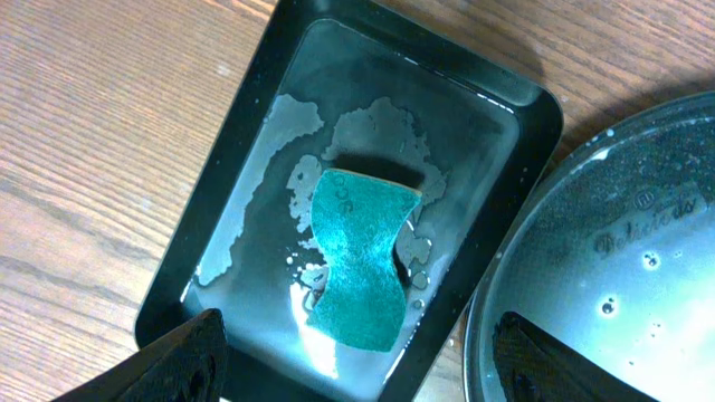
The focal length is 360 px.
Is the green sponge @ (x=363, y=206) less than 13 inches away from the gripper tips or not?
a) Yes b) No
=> a)
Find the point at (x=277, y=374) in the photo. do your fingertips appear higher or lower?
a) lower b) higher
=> b)
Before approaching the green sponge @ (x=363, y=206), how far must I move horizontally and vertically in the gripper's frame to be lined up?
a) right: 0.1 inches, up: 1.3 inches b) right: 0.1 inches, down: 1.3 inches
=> b)
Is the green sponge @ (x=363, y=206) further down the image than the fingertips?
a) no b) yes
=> a)
